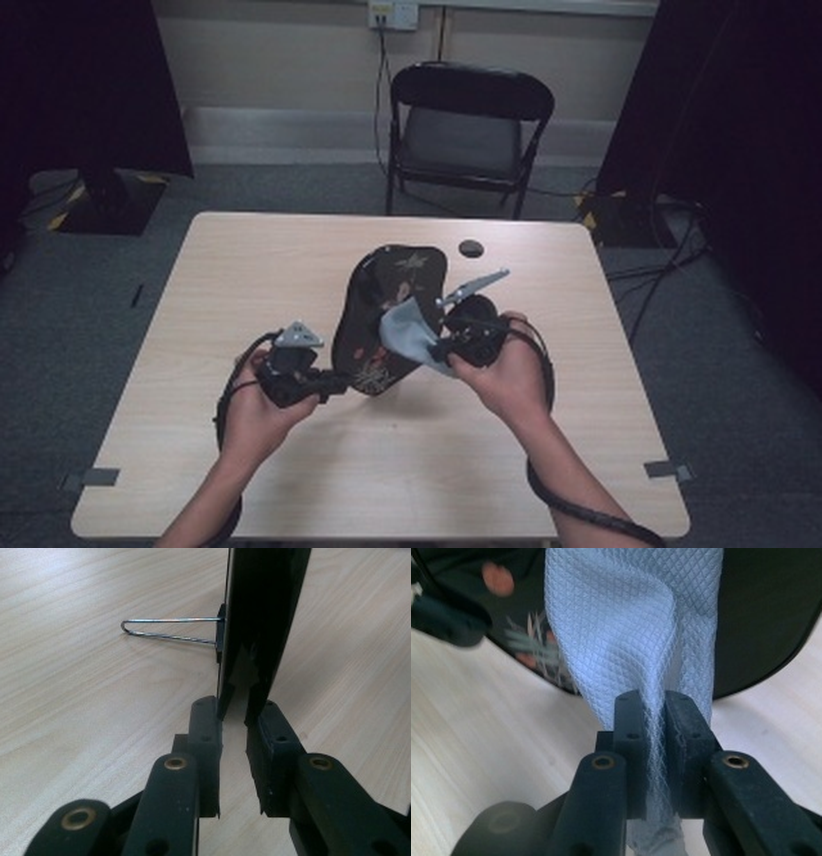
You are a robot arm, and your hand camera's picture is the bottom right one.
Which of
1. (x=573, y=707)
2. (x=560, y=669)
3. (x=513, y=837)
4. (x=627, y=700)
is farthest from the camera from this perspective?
(x=573, y=707)

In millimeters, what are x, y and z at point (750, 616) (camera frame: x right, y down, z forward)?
(66, -42, 143)

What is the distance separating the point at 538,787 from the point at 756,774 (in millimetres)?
191

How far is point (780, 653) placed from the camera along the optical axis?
16.3 centimetres

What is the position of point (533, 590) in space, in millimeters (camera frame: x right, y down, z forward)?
(-42, -56, 148)

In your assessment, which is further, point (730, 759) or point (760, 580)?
point (760, 580)

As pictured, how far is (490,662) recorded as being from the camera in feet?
0.856

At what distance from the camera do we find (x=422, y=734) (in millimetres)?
246

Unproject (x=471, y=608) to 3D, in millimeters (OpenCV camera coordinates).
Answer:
(-82, -53, 167)

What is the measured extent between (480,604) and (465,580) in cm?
1.6

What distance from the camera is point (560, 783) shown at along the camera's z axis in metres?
0.224

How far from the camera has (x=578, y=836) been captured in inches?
1.96

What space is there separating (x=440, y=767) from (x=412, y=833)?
0.050 m

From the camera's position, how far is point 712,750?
7.3cm

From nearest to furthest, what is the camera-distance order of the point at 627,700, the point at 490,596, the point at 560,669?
the point at 627,700
the point at 490,596
the point at 560,669

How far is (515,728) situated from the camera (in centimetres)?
24.0

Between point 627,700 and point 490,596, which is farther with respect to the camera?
point 490,596

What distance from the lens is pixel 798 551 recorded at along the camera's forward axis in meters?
0.110

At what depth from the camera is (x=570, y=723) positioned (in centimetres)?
23.8

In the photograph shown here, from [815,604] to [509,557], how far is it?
5.53 inches

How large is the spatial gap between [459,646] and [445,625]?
0.054ft

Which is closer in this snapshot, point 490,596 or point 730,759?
point 730,759

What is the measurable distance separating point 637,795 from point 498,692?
8.06 inches
